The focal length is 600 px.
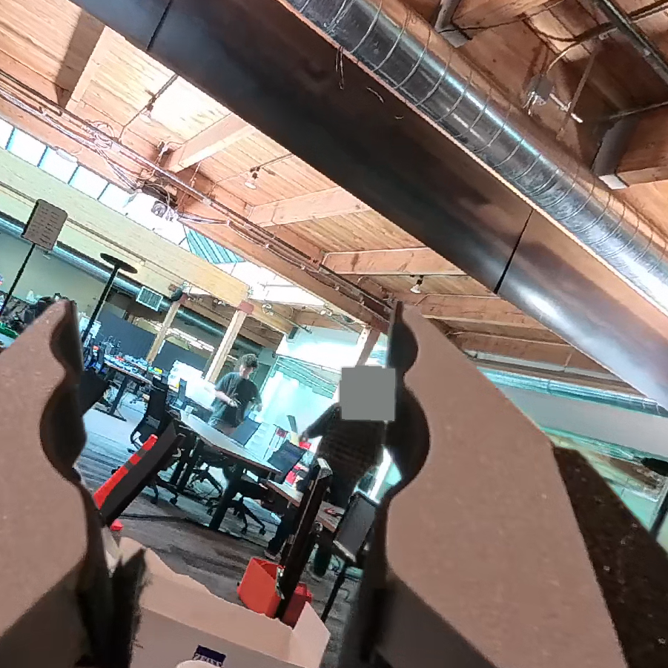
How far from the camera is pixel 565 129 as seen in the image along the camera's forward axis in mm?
3282

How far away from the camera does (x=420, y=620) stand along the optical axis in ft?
0.226

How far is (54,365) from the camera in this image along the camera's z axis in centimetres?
9.9

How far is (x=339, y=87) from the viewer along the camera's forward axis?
2.869m

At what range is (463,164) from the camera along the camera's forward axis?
3.348 meters

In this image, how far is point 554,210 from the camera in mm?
3079

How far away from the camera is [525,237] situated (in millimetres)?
3712

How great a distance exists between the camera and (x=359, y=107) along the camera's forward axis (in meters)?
2.932
